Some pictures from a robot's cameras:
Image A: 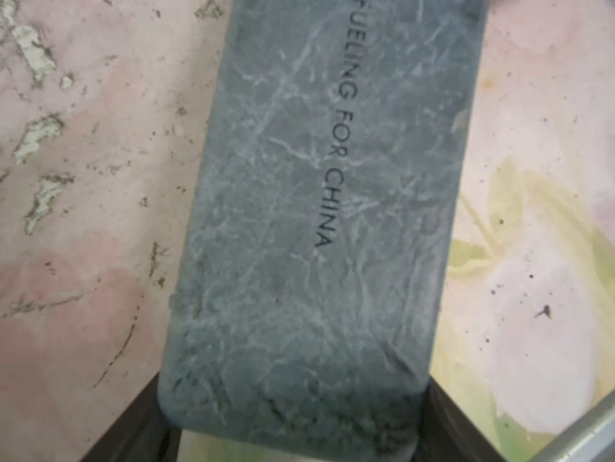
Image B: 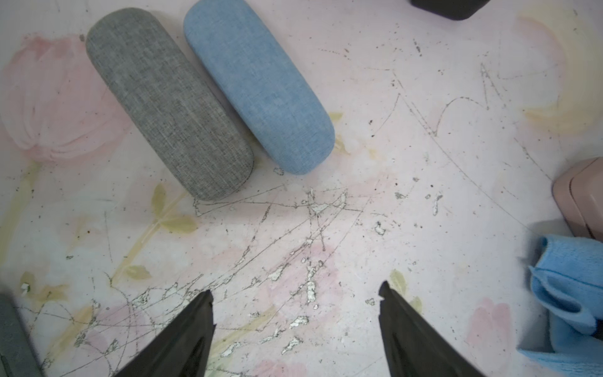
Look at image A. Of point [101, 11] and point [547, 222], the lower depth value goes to point [101, 11].
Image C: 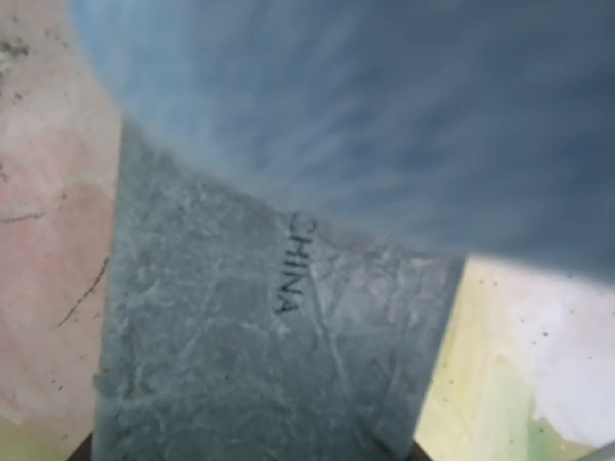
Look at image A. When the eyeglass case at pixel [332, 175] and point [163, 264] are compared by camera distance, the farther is point [163, 264].
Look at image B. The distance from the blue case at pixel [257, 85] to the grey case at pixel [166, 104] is 0.069m.
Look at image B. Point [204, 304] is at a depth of 0.084m.
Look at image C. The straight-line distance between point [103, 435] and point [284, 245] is 0.050m.
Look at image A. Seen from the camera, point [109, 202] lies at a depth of 0.100m.
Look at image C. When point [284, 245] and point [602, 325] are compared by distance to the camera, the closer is point [284, 245].
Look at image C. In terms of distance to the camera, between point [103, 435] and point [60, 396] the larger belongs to point [60, 396].
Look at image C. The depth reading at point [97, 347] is 0.087m.
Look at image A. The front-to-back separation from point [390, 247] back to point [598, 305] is 0.065m.
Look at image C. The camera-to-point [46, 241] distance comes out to 0.080m.
